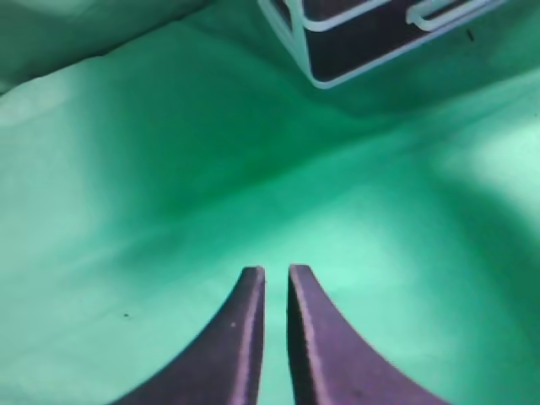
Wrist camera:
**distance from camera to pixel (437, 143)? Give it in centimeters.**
It's roughly 46 centimeters from the lens.

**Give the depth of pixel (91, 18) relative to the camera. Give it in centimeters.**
The camera is 58 centimeters from pixel (91, 18).

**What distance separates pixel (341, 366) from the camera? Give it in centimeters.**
The camera is 7 centimeters from pixel (341, 366).

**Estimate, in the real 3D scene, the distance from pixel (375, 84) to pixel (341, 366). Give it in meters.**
Just about 0.48 meters.

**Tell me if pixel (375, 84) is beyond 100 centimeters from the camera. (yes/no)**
no

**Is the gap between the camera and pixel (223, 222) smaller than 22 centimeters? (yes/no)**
no

